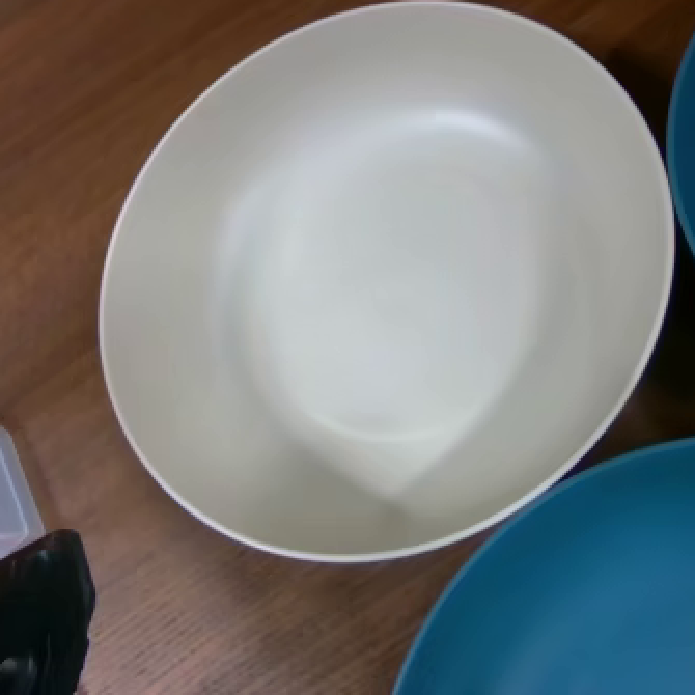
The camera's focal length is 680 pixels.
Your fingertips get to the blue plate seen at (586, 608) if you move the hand 5 centimetres to the right, 10 centimetres down and 8 centimetres forward.
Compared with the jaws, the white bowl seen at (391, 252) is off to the left.
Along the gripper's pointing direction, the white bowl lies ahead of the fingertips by 19 centimetres.
